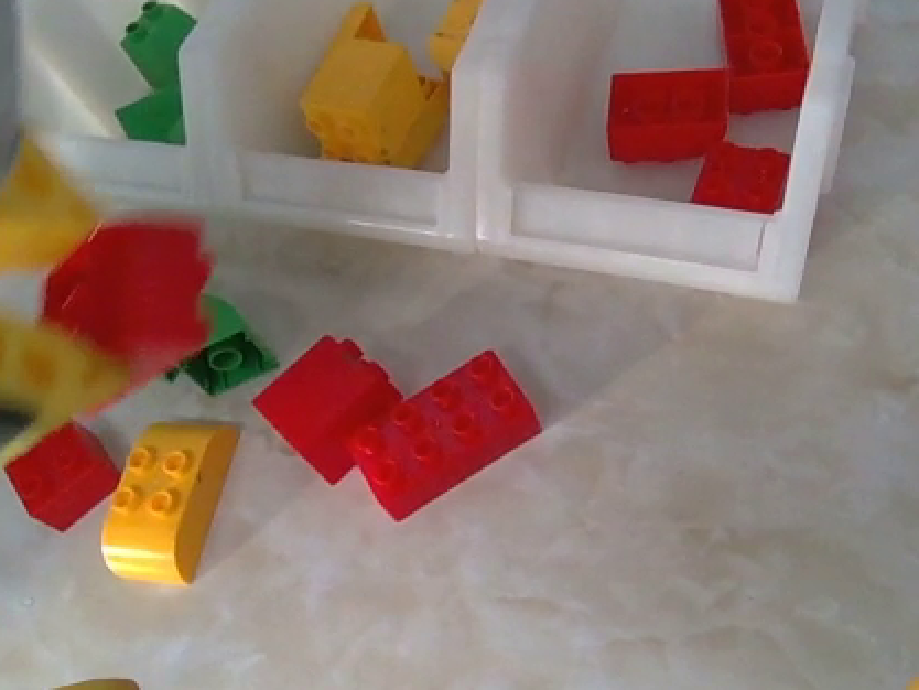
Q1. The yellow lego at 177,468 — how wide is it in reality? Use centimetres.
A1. 3.6 cm, roughly.

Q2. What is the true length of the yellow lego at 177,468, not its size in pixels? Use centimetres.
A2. I make the yellow lego at 177,468 about 6.0 cm.

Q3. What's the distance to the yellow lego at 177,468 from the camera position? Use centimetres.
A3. Somewhere near 32.3 cm.

